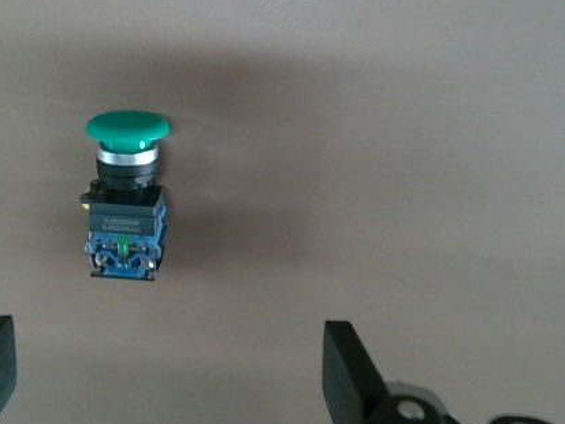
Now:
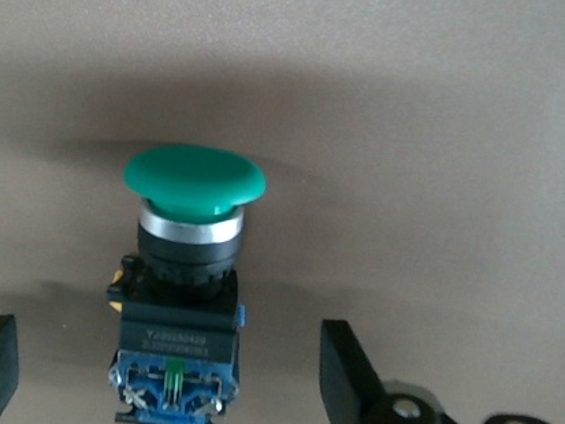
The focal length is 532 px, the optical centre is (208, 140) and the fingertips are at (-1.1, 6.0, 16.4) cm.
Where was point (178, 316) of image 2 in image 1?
[122, 209]
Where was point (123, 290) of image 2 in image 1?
[90, 197]
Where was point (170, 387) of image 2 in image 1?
[121, 253]
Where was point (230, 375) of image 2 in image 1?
[156, 243]
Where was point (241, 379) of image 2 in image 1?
[168, 249]
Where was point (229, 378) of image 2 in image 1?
[155, 245]
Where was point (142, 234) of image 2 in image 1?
[99, 163]
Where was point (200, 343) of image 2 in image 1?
[135, 225]
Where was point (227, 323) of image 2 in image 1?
[150, 211]
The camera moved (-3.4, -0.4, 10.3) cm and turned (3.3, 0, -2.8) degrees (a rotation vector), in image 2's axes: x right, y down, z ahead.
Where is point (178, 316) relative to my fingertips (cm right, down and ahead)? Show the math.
In image 1: (122, 209)
Lens distortion: small
Corrected for the turn = (122, 209) rotated by (-3.3, 0, 2.8) degrees = (117, 236)
Disparity in y = 236 − 316 = -80 px
Pixels from centre = 236 − 140 = 96 px
Depth = (focal length × move down − pixels from centre × move ahead) ÷ disparity = (532 × (-0.4) − 96 × 10.3) ÷ (-80) = (-212.8 − 988.8) ÷ (-80) = -1201.6 ÷ (-80) = 15.0 cm
Right of the camera = (x − centre x) × depth ÷ focal length = (178 − 208) × 15.0 ÷ 532 = -0.8 cm
Down from the camera = (y − centre y) × depth ÷ focal length = (316 − 140) × 15.0 ÷ 532 = 5.0 cm
From the fingertips = (right, down, depth) − fingertips = (-0.8, 5.0, 15.0) − (-1.1, 6.0, 16.4) = (0.3, -1.0, -1.4) cm
Would the fingertips close on that exact spot? maybe
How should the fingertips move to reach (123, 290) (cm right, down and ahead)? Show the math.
In image 1: (90, 197)
Lens distortion: small
Corrected for the turn = (90, 197) rotated by (-3.3, 0, 2.8) degrees = (86, 222)
Disparity in y = 222 − 290 = -68 px
Pixels from centre = 222 − 140 = 82 px
Depth = (focal length × move down − pixels from centre × move ahead) ÷ disparity = (532 × (-0.4) − 82 × 10.3) ÷ (-68) = (-212.8 − 844.6) ÷ (-68) = -1057.4 ÷ (-68) = 15.6 cm
Right of the camera = (x − centre x) × depth ÷ focal length = (123 − 208) × 15.6 ÷ 532 = -2.5 cm
Down from the camera = (y − centre y) × depth ÷ focal length = (290 − 140) × 15.6 ÷ 532 = 4.4 cm
From the fingertips = (right, down, depth) − fingertips = (-2.5, 4.4, 15.6) − (-1.1, 6.0, 16.4) = (-1.4, -1.6, -0.8) cm
Would the fingertips close on that exact spot? maybe
